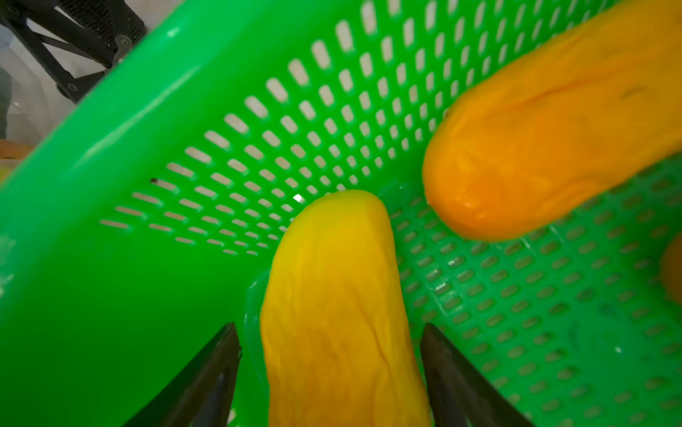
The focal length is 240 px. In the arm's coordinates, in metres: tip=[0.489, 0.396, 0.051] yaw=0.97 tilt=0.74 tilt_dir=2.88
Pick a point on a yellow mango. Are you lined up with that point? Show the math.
Yellow mango: at (332, 258)
Spot straight below the gripper: (334, 341)
Gap right in the picture ≈ 0.004 m
Gap up in the picture ≈ 0.029 m
Picture right, in the arm's axes = (cos(yaw), sin(yaw)) = (cos(0.97), sin(0.97)) = (0.565, 0.825)
Picture up, in the arm's axes = (-sin(yaw), cos(yaw)) = (-0.825, 0.565)
Move = gap right × picture right + gap up × picture up = 0.004 × (0.565, 0.825) + 0.029 × (-0.825, 0.565) = (-0.022, 0.020) m
Goal = tip + move = (0.489, 0.396) + (-0.022, 0.020) = (0.467, 0.416) m
Length of the move = √((-0.022)² + 0.020²) = 0.030 m
Lined up (within 0.02 m)? 0.030 ≥ 0.02, so no
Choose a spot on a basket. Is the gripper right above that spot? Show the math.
Basket: at (185, 129)
Spot straight below the gripper: (334, 341)
Gap right in the picture ≈ -0.024 m
Gap up in the picture ≈ 0.059 m
Picture right, in the arm's axes = (cos(yaw), sin(yaw)) = (cos(0.97), sin(0.97)) = (0.565, 0.825)
Picture up, in the arm's axes = (-sin(yaw), cos(yaw)) = (-0.825, 0.565)
Move = gap right × picture right + gap up × picture up = -0.024 × (0.565, 0.825) + 0.059 × (-0.825, 0.565) = (-0.062, 0.014) m
Goal = tip + move = (0.489, 0.396) + (-0.062, 0.014) = (0.427, 0.410) m
Length of the move = √((-0.062)² + 0.014²) = 0.064 m
Lined up (within 0.02 m)? 0.064 ≥ 0.02, so no
